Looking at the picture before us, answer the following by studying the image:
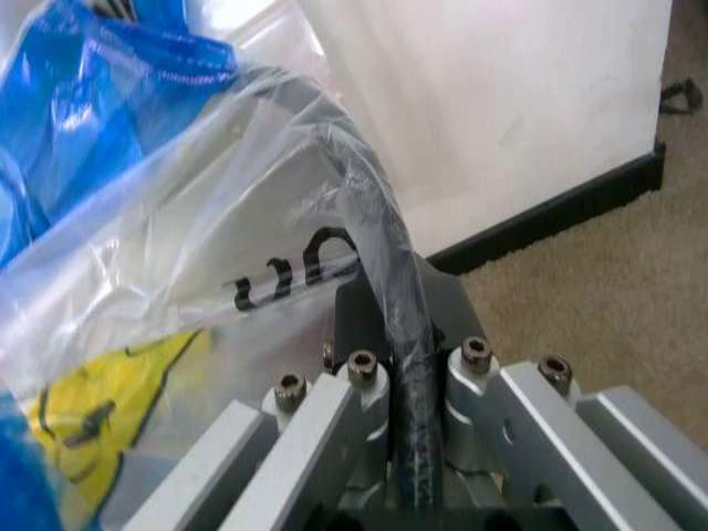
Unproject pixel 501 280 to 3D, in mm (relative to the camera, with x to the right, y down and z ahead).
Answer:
(224, 13, 535)

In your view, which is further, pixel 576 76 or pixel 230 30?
pixel 576 76

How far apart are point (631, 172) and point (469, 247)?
22.2 centimetres

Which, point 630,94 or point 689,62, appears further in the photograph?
point 689,62

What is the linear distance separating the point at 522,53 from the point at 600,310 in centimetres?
25.6

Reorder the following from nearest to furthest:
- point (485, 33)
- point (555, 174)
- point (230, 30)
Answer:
point (230, 30) < point (485, 33) < point (555, 174)

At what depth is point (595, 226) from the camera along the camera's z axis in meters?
0.508

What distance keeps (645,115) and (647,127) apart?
16 millimetres

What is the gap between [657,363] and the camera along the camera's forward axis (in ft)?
1.298

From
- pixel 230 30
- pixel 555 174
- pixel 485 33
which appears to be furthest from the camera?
pixel 555 174

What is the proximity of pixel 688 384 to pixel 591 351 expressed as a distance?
0.087 m

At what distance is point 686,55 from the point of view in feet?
1.856

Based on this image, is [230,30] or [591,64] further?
[591,64]

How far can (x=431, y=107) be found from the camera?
1.388 feet

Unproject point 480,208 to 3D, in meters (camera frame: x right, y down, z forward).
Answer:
(0.183, -0.063, 0.506)

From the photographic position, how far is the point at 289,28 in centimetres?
31.6

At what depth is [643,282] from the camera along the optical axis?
0.444 metres

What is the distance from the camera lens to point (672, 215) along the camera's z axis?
47.0 centimetres

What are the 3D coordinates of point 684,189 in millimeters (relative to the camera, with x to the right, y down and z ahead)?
(448, -79, 479)

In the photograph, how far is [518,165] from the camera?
1.548 feet

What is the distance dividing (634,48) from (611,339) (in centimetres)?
25.0

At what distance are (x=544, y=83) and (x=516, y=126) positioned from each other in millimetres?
46

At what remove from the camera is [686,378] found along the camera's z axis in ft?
1.239
